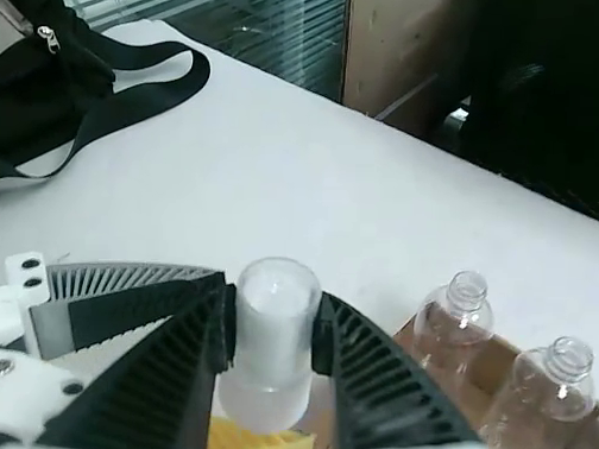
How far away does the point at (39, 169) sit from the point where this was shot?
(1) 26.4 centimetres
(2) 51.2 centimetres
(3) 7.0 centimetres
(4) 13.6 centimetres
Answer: (2)
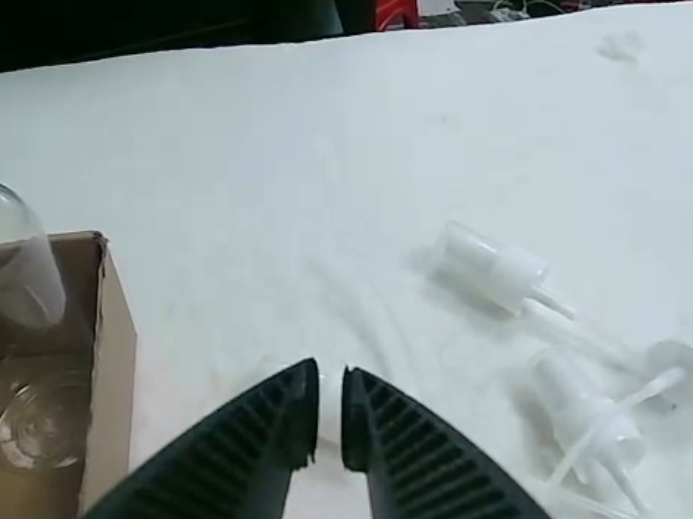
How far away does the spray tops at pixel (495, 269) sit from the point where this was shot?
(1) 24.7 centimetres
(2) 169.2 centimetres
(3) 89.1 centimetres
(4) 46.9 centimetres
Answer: (1)
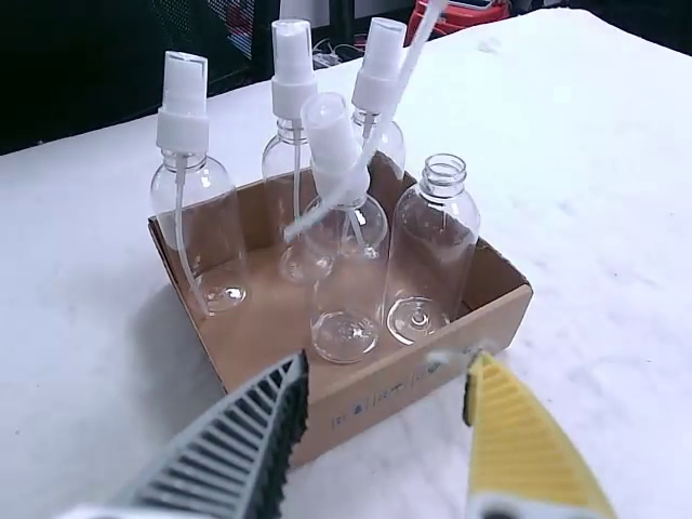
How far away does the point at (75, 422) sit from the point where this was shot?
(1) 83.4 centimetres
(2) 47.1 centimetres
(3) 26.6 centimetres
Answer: (3)
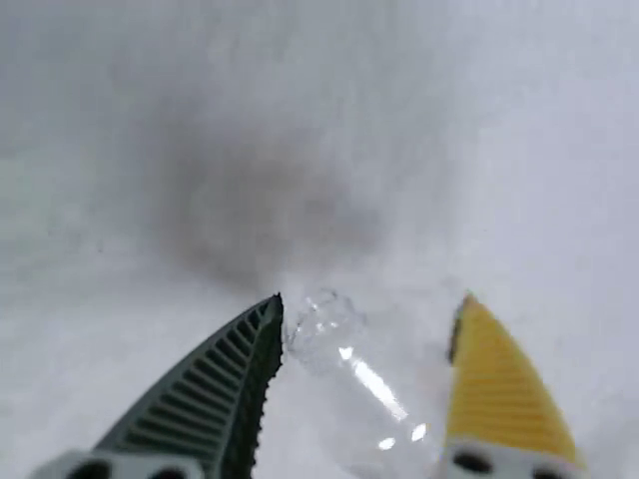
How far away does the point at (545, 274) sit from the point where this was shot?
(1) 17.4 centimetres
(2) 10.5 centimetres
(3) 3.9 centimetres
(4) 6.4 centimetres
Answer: (1)
